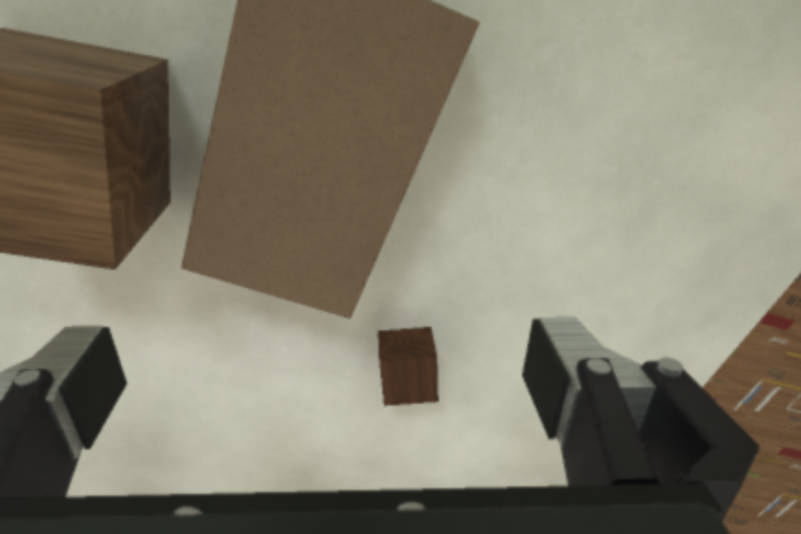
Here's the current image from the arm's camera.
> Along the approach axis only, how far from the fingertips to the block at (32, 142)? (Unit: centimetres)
roughly 3.4 centimetres
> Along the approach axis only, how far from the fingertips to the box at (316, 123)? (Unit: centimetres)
roughly 5.5 centimetres
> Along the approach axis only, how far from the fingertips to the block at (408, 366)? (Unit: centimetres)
roughly 6.6 centimetres
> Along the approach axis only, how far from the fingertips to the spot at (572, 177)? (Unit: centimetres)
roughly 8.6 centimetres
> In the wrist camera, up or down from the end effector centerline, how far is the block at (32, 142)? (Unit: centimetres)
up: 4.5 centimetres
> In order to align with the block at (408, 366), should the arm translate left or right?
right
